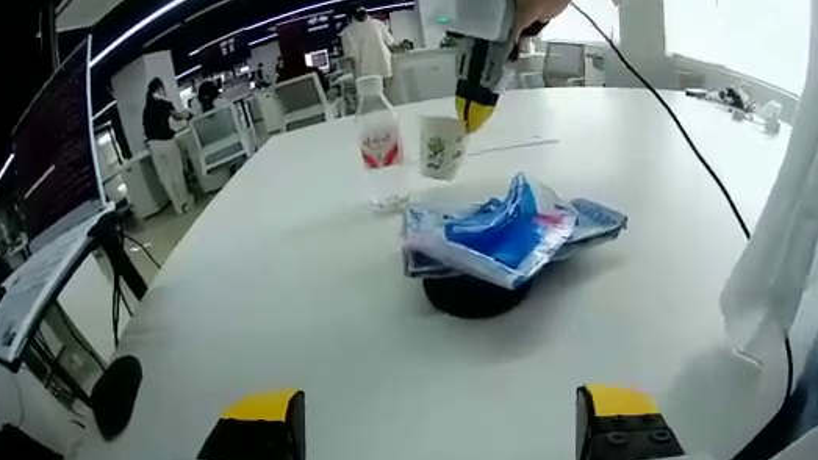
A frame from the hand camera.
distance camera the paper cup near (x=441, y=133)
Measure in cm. It's 39.1 cm away.
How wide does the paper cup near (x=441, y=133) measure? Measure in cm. My estimate is 5.5 cm.
